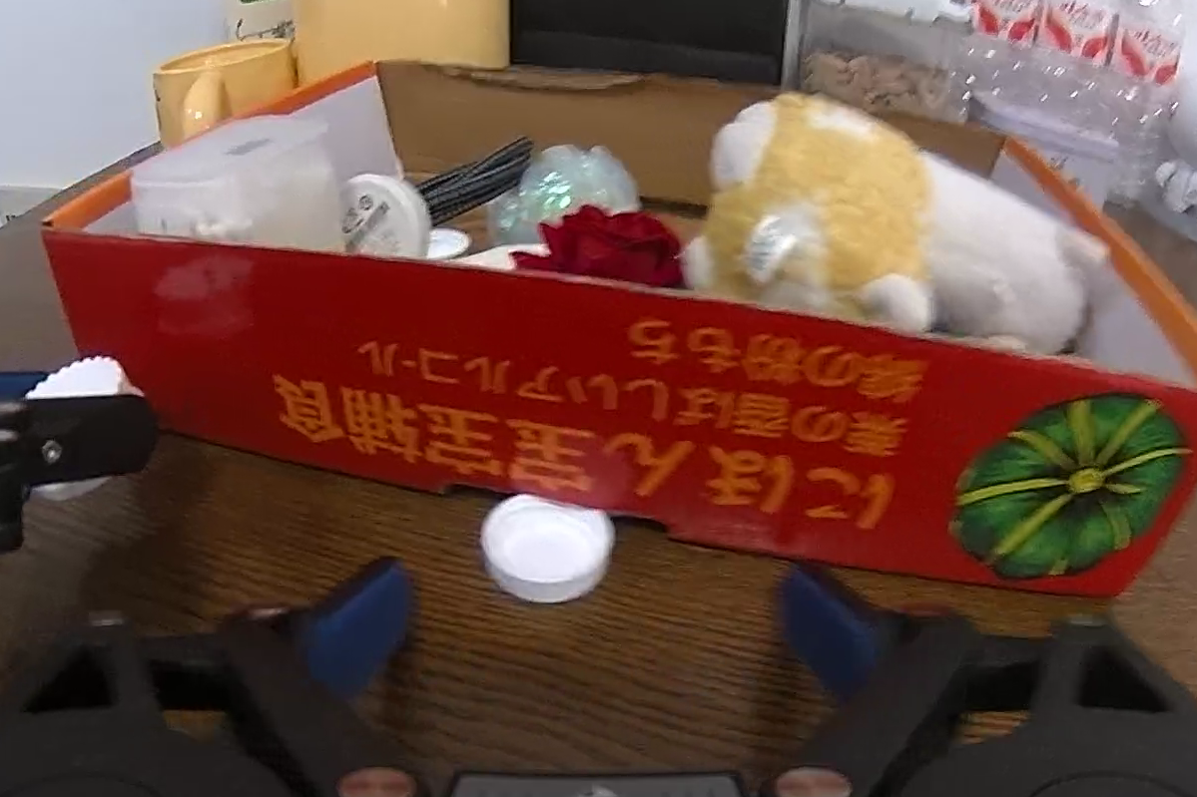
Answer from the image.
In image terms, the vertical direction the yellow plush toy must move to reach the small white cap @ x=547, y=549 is down.
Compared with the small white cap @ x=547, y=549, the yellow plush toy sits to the right in the photo.
